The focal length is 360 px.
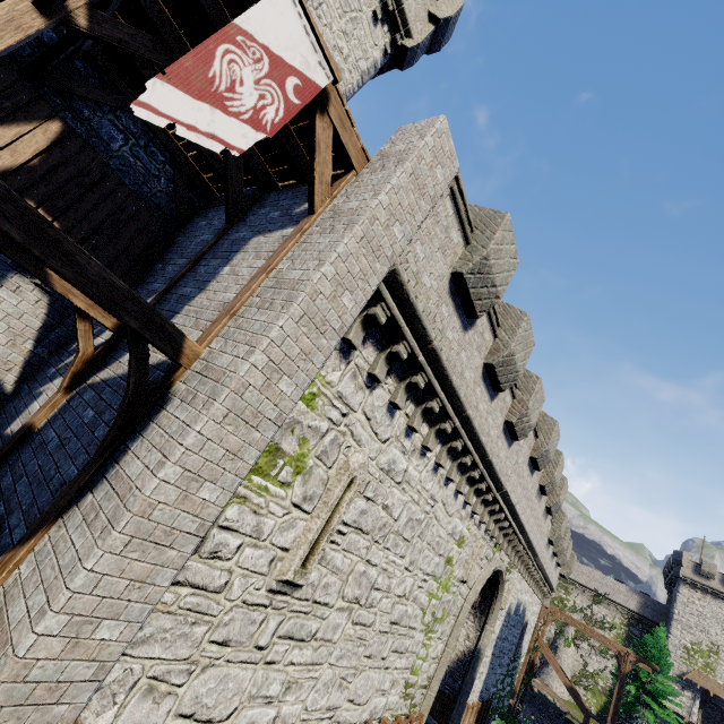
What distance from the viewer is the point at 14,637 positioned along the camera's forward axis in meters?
3.20

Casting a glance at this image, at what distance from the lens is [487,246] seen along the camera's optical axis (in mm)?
7074

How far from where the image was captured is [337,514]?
6566 millimetres

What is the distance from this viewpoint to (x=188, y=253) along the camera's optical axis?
25.5 feet

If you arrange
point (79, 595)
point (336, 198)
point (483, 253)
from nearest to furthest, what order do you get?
point (79, 595), point (336, 198), point (483, 253)

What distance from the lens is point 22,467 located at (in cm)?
516

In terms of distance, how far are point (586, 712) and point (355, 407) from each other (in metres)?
37.5

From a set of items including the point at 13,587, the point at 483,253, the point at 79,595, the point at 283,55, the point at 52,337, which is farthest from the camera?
the point at 52,337

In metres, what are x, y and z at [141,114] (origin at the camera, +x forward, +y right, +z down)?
(3.67, -2.23, -2.51)

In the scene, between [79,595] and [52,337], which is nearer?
[79,595]

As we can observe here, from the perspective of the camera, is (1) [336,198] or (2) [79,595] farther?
(1) [336,198]

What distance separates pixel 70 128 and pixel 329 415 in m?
7.73

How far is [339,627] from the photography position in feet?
24.7

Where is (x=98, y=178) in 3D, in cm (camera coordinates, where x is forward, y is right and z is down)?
(762, -554, -387)

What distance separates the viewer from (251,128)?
14.8ft

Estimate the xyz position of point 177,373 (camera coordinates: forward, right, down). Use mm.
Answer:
(4637, -2369, 152)

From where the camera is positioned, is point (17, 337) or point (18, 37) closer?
point (18, 37)

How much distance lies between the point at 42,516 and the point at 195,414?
6.81 ft

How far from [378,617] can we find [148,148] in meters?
12.4

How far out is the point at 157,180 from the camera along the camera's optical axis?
8812 mm

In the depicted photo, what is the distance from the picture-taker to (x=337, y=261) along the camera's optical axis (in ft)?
16.0

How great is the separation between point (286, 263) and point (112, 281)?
2.19 m

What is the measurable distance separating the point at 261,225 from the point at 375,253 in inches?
104
